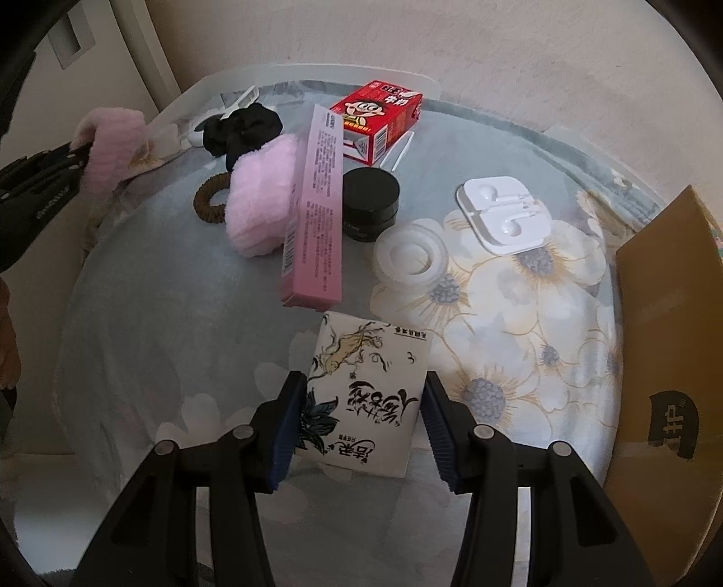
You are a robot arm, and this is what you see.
range to the spot at 368,116: 16.2 cm
Euclidean the spot at 426,389–the spot at 368,116: 17.7 cm
direct distance the spot at 443,399–the spot at 155,279: 19.1 cm
the spot at 557,280 ↔ the spot at 518,159 distance: 11.6 cm
the spot at 264,496 depth (from camera): 11.3 cm
extra depth of the spot at 518,159 over the spot at 443,399: 9.2 cm
